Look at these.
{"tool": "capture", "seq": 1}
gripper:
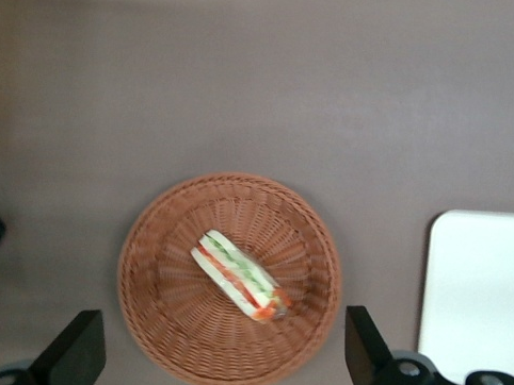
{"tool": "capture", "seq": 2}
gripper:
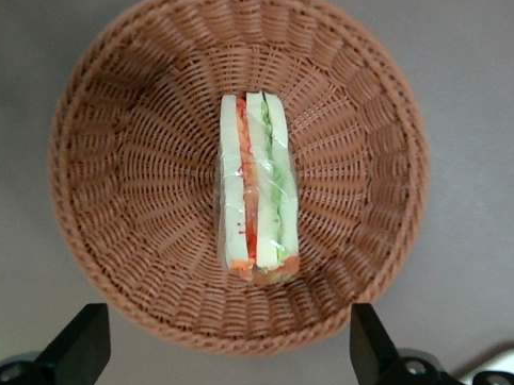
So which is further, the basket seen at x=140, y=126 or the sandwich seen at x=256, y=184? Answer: basket
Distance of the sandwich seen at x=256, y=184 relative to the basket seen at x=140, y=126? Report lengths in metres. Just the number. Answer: 0.141
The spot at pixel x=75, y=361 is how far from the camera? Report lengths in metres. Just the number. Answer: 0.126
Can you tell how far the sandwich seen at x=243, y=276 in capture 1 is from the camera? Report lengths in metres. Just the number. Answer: 0.506
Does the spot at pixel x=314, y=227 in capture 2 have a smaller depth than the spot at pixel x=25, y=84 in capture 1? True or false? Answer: true
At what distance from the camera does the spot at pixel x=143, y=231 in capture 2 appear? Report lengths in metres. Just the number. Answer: 0.376
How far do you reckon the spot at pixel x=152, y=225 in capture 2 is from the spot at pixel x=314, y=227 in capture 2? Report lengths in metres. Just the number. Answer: 0.141
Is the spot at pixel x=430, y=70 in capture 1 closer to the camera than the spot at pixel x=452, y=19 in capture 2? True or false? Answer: false
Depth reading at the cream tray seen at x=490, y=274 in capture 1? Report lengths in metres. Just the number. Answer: 0.597
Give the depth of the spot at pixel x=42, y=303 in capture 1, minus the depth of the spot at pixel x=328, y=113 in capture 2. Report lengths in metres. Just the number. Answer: 0.277
